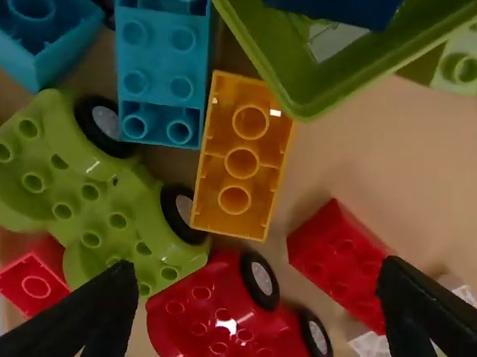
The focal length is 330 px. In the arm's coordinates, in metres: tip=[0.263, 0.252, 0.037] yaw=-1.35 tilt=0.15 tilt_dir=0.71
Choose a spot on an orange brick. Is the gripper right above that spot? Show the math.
Orange brick: at (241, 156)
Where the gripper would land: (265, 209)
Offset right in the picture: about -0.010 m
Offset up in the picture: about 0.021 m
Picture right, in the arm's axes = (cos(yaw), sin(yaw)) = (cos(-1.35), sin(-1.35)) = (0.219, -0.976)
Picture up, in the arm's axes = (-sin(yaw), cos(yaw)) = (0.976, 0.219)
Move = offset right * picture right + offset up * picture up = -0.010 * (0.219, -0.976) + 0.021 * (0.976, 0.219) = (0.018, 0.014) m
Goal = tip + move = (0.263, 0.252) + (0.018, 0.014) = (0.281, 0.266) m
Length of the move = sqrt(0.018^2 + 0.014^2) = 0.023 m
Lined up (within 0.02 m)? 0.023 >= 0.02, so no
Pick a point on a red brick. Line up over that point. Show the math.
Red brick: at (339, 262)
Where the gripper would land: (265, 209)
Offset right in the picture: about 0.033 m
Offset up in the picture: about -0.030 m
Picture right, in the arm's axes = (cos(yaw), sin(yaw)) = (cos(-1.35), sin(-1.35)) = (0.219, -0.976)
Picture up, in the arm's axes = (-sin(yaw), cos(yaw)) = (0.976, 0.219)
Move = offset right * picture right + offset up * picture up = 0.033 * (0.219, -0.976) + (-0.030) * (0.976, 0.219) = (-0.022, -0.039) m
Goal = tip + move = (0.263, 0.252) + (-0.022, -0.039) = (0.241, 0.213) m
Length of the move = sqrt((-0.022)^2 + (-0.039)^2) = 0.045 m
Lined up before the move (within 0.02 m)? 0.045 >= 0.02, so no
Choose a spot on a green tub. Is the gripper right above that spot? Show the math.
Green tub: at (308, 95)
Where the gripper would land: (265, 209)
Offset right in the picture: about 0.014 m
Offset up in the picture: about 0.049 m
Picture right, in the arm's axes = (cos(yaw), sin(yaw)) = (cos(-1.35), sin(-1.35)) = (0.219, -0.976)
Picture up, in the arm's axes = (-sin(yaw), cos(yaw)) = (0.976, 0.219)
Move = offset right * picture right + offset up * picture up = 0.014 * (0.219, -0.976) + 0.049 * (0.976, 0.219) = (0.051, -0.003) m
Goal = tip + move = (0.263, 0.252) + (0.051, -0.003) = (0.314, 0.249) m
Length of the move = sqrt(0.051^2 + (-0.003)^2) = 0.051 m
Lined up (within 0.02 m)? 0.051 >= 0.02, so no
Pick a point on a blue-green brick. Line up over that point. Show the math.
Blue-green brick: at (162, 52)
Where the gripper would land: (265, 209)
Offset right in the picture: about -0.035 m
Offset up in the picture: about 0.061 m
Picture right, in the arm's axes = (cos(yaw), sin(yaw)) = (cos(-1.35), sin(-1.35)) = (0.219, -0.976)
Picture up, in the arm's axes = (-sin(yaw), cos(yaw)) = (0.976, 0.219)
Move = offset right * picture right + offset up * picture up = -0.035 * (0.219, -0.976) + 0.061 * (0.976, 0.219) = (0.052, 0.048) m
Goal = tip + move = (0.263, 0.252) + (0.052, 0.048) = (0.315, 0.300) m
Length of the move = sqrt(0.052^2 + 0.048^2) = 0.071 m
Lined up before the move (within 0.02 m)? 0.071 >= 0.02, so no
